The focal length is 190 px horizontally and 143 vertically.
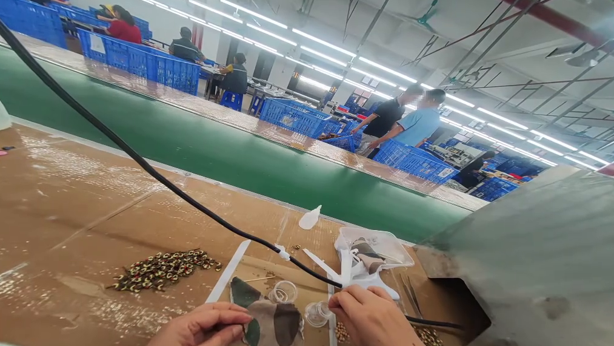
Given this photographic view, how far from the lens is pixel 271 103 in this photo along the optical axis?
1.350m

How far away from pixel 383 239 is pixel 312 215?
0.725 ft

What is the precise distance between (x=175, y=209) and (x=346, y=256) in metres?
0.362

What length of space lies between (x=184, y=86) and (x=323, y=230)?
1908 mm

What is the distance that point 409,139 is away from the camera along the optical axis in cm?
195.6

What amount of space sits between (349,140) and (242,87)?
2.218 metres

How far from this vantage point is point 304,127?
1.401 m

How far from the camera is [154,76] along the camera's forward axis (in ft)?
4.358

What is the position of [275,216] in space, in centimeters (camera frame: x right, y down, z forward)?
(-7.9, 14.3, 46.6)

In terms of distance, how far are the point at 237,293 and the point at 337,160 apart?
0.966 metres

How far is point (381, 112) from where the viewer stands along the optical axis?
8.217ft

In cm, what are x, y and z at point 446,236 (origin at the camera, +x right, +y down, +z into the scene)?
(36.2, 21.9, 49.6)

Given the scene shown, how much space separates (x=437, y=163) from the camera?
1551 mm

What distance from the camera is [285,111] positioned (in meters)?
1.364

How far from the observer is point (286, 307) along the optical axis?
0.256 meters

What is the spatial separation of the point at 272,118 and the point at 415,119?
1353mm

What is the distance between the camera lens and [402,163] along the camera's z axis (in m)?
1.533

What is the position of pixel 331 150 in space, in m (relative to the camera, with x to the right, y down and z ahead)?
(0.152, -0.187, 1.247)
